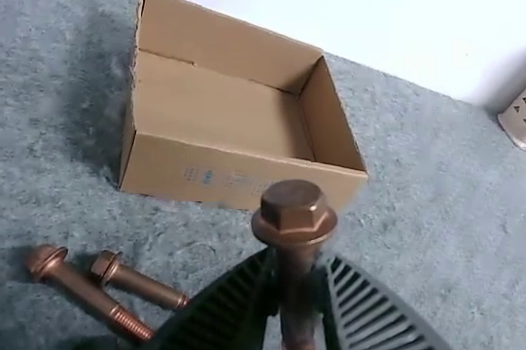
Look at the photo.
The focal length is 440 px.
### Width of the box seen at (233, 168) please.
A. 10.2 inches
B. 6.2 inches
B. 6.2 inches

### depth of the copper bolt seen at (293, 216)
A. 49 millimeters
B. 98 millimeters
B. 98 millimeters

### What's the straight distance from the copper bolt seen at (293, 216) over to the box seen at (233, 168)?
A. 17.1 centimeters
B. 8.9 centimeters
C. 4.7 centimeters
A. 17.1 centimeters

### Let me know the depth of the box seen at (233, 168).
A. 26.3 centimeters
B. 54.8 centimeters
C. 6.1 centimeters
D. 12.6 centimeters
A. 26.3 centimeters

